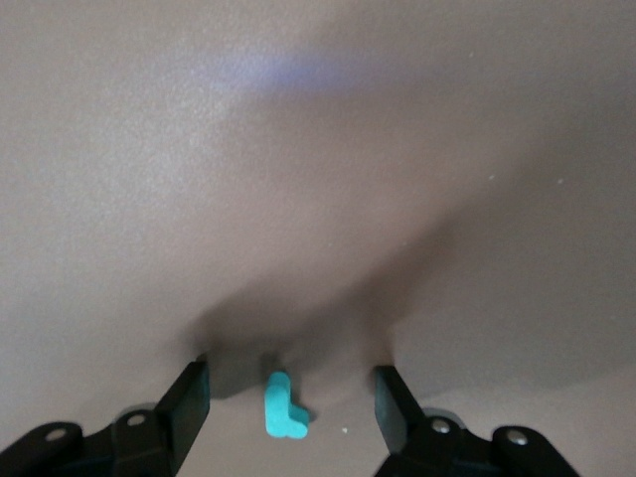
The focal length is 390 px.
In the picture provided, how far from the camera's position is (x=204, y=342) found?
0.486ft

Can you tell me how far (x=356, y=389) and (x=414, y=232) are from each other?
6.7 cm

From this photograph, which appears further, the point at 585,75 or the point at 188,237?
the point at 188,237

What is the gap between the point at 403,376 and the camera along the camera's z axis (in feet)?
0.481

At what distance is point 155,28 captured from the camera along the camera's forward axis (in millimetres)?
114

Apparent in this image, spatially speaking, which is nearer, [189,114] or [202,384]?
[189,114]

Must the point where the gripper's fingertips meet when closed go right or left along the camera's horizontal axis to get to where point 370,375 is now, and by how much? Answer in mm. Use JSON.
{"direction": "right", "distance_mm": 30}

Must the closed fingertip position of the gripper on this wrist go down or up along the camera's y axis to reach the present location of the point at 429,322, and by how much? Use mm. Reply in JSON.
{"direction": "up", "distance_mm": 30}

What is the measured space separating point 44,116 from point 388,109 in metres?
0.111

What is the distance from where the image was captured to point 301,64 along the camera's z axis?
11.4 centimetres

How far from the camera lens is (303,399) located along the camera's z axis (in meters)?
0.154

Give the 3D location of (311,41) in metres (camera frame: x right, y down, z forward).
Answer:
(-0.003, -0.058, 0.112)

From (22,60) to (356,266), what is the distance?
12.5 centimetres

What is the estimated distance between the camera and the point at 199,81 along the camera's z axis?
118mm

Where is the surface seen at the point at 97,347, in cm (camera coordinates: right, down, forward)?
(-8.9, 4.3, 15.3)

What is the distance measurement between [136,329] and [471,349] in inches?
5.01

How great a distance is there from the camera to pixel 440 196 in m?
0.124

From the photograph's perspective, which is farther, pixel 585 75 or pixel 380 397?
pixel 380 397

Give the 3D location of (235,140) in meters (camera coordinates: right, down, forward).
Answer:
(-0.027, -0.032, 0.123)

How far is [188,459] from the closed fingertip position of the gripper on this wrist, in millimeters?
61

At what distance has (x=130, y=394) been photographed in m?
0.159

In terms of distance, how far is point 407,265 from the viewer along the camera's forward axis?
0.434ft

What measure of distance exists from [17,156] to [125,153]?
3.9cm

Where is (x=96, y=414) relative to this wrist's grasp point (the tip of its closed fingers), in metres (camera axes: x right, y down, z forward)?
(-0.086, 0.016, 0.001)

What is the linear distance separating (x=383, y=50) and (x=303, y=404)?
5.17 inches
